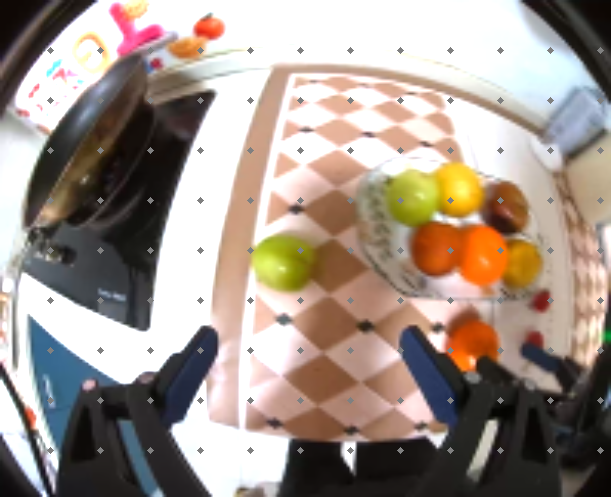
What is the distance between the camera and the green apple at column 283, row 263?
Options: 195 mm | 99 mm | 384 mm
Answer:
195 mm
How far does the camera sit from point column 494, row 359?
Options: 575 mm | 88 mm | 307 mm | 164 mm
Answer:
164 mm
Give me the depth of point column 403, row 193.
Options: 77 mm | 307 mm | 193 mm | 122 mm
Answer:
193 mm
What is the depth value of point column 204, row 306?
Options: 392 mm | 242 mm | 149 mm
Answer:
242 mm
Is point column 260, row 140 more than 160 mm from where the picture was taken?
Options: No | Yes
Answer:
Yes
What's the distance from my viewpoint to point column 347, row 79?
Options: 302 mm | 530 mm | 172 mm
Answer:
302 mm
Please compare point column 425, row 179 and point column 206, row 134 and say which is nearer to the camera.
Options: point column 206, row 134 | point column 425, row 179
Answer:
point column 425, row 179
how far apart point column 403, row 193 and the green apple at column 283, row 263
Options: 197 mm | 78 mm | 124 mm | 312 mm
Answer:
124 mm
